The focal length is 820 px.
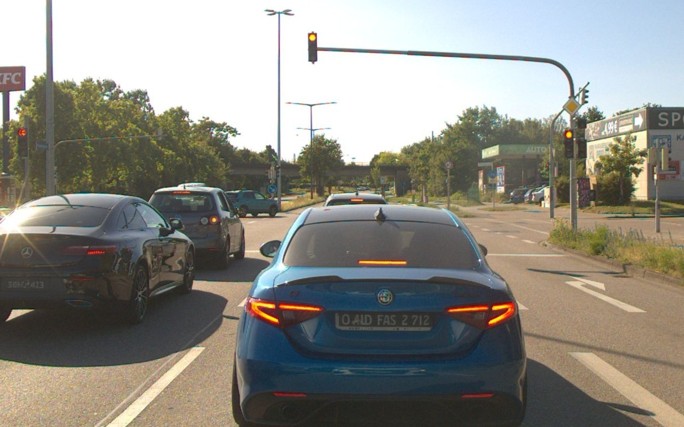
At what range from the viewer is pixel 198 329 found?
30.2ft

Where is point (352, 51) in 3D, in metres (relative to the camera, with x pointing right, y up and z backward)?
(0.33, 4.64, -24.58)

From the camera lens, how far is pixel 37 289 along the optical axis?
8.67 metres

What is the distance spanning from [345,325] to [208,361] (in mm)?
3392

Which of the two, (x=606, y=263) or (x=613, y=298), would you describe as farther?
(x=606, y=263)

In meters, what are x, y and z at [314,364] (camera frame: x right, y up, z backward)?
(-0.15, -0.77, -4.39)

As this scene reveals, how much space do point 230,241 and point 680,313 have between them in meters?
9.00

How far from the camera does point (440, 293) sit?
4601 mm

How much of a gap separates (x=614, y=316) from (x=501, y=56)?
598 inches

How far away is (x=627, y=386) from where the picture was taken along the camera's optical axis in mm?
6667

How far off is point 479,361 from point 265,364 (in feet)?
3.86

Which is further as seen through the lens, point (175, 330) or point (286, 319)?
point (175, 330)

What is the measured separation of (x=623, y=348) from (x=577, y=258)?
11789 mm

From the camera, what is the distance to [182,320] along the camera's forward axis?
32.3ft

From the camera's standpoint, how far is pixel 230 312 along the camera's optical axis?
34.7ft

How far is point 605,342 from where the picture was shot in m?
8.55

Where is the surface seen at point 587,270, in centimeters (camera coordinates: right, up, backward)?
(507, -113, -1668)

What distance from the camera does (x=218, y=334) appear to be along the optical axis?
900 cm

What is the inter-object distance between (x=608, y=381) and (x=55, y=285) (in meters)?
5.41

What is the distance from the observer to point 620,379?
677 cm

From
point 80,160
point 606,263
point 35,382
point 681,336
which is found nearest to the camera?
point 35,382

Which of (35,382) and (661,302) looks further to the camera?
(661,302)

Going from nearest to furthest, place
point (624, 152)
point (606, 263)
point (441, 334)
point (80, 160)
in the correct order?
point (441, 334)
point (606, 263)
point (624, 152)
point (80, 160)
